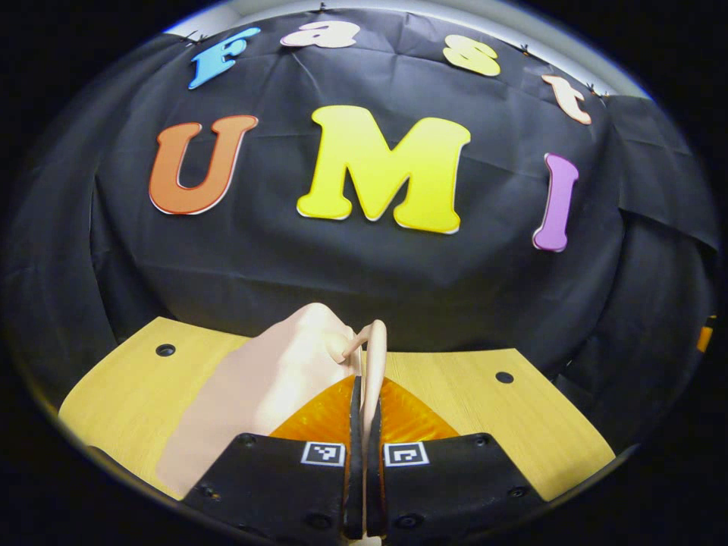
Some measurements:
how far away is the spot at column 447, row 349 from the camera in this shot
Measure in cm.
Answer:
56.2 centimeters.
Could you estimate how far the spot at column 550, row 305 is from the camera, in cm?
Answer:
53.2 centimeters.
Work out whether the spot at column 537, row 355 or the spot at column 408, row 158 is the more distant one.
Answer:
The spot at column 537, row 355.
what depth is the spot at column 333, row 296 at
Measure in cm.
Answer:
48.8 centimeters.
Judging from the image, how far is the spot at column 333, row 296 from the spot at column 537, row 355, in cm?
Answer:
67.7 centimeters.
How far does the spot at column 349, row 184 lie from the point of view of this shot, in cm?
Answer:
43.1 centimeters.
